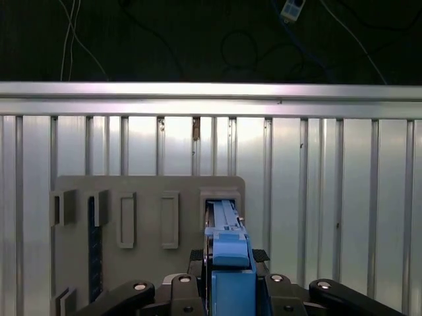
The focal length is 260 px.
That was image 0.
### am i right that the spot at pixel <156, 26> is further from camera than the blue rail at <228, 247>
yes

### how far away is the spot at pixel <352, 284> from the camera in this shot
11.5 inches

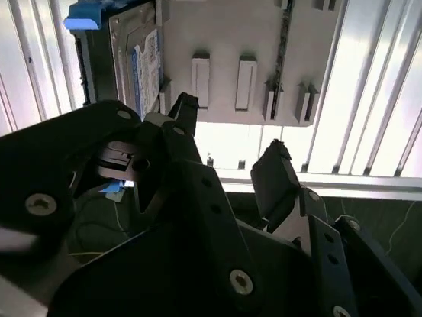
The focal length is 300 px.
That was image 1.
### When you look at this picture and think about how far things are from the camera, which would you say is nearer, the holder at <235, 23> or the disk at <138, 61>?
the disk

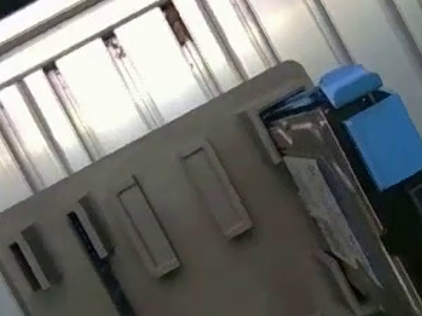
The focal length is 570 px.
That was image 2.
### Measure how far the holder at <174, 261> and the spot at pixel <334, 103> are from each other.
6.8 inches

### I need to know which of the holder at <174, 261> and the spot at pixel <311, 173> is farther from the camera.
the holder at <174, 261>

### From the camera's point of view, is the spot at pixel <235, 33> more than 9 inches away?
yes

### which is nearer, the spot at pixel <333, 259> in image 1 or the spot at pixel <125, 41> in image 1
the spot at pixel <333, 259> in image 1

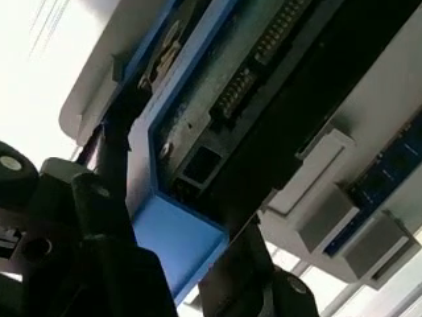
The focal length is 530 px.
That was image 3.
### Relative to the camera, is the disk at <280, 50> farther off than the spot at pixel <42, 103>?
no

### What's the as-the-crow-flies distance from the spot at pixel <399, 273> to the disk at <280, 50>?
10.7 inches

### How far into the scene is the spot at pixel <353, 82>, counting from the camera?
4.5 inches

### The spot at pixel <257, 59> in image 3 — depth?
4.5 inches

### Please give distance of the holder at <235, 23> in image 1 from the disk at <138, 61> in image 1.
4.9 inches

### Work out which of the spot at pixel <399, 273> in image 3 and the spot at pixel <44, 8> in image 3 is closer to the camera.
the spot at pixel <44, 8> in image 3

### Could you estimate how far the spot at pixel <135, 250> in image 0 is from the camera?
11.2 inches

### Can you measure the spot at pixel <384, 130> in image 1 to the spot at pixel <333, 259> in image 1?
12.6 inches

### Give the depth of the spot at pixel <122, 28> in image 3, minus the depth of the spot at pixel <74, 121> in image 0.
-1.6 inches

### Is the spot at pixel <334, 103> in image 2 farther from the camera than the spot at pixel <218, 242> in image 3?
yes

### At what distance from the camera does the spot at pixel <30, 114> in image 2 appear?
13.3 inches

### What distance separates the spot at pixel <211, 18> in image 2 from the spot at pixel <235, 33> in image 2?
0.7 inches

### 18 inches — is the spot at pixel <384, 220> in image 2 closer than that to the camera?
yes

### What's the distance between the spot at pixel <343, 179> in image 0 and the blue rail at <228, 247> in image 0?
8.4 inches

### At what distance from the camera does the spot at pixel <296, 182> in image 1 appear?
5.0 inches

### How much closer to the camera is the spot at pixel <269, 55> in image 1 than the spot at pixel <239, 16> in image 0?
31.2 inches

